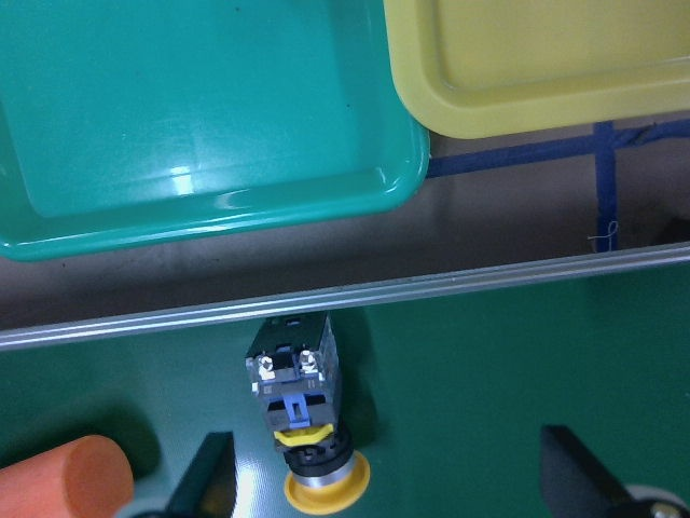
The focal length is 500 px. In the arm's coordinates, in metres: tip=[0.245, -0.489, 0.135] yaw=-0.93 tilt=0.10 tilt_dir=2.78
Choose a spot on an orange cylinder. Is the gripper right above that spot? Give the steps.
Orange cylinder: pixel (82, 479)
Going straight down, the gripper lands at: (386, 364)
Gap right in the image ≈ -0.140 m
Gap up in the image ≈ -0.052 m
Image right, in the arm's axes = (cos(yaw), sin(yaw)) = (cos(-0.93), sin(-0.93)) = (0.598, -0.802)
Image up, in the arm's axes = (-sin(yaw), cos(yaw)) = (0.802, 0.598)
Move = gap right · image right + gap up · image up = -0.140 · (0.598, -0.802) + (-0.052) · (0.802, 0.598) = (-0.125, 0.081) m
Target = tip + move = (0.245, -0.489) + (-0.125, 0.081) = (0.120, -0.408) m
Length of the move = √((-0.125)² + 0.081²) = 0.149 m
Lined up (within 0.02 m)? 0.149 ≥ 0.02, so no
